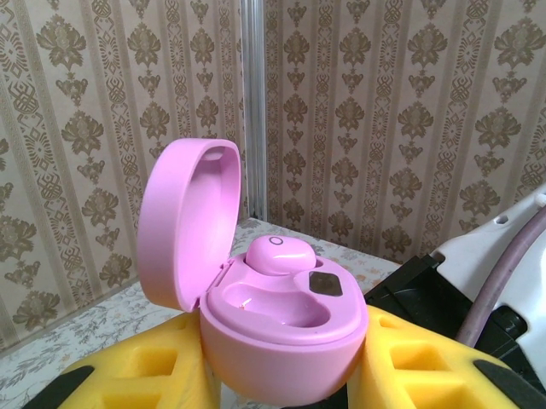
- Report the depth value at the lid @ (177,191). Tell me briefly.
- 2.4 inches from the camera.
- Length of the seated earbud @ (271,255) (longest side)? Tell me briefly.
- Probably 0.8 inches.
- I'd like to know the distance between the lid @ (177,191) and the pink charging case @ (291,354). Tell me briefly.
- About 1.4 inches.
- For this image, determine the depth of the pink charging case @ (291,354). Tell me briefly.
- Looks like 2.4 inches.
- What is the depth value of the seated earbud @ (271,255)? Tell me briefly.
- 3.7 inches.
